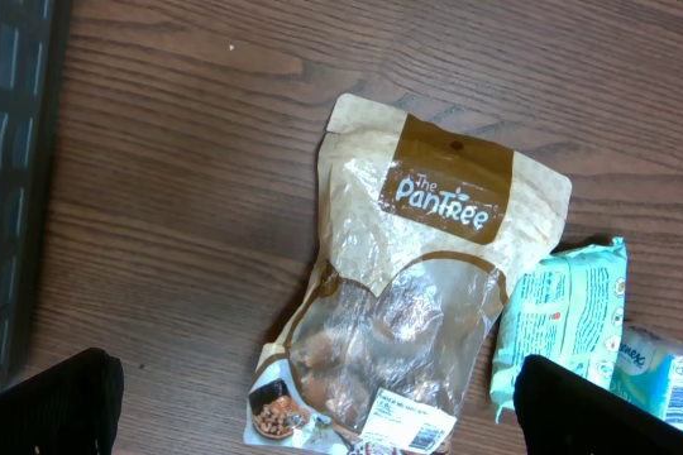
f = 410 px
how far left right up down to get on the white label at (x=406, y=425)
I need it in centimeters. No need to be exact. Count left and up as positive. [-6, -14]
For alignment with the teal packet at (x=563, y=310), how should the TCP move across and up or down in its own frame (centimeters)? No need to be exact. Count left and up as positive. [-16, -9]
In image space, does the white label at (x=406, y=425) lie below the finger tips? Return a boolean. true
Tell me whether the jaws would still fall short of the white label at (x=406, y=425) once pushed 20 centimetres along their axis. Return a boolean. false
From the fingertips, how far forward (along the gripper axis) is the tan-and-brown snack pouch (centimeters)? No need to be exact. 14
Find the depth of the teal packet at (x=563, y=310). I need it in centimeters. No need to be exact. 25
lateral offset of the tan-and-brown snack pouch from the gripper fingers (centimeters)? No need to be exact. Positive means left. -7
